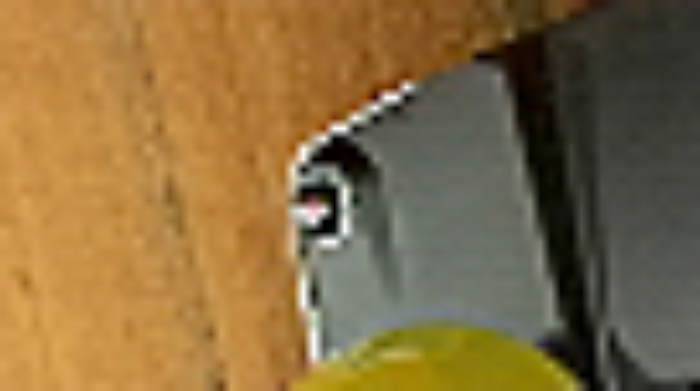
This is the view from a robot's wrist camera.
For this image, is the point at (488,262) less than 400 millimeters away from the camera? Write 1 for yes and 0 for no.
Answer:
0
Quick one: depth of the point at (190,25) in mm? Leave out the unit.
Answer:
1206
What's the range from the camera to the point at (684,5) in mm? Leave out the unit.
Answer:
523
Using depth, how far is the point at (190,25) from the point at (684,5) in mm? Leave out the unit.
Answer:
793
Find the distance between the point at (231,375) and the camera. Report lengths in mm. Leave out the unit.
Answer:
1240
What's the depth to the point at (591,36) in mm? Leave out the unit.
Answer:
572
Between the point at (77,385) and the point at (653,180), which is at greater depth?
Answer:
point at (77,385)
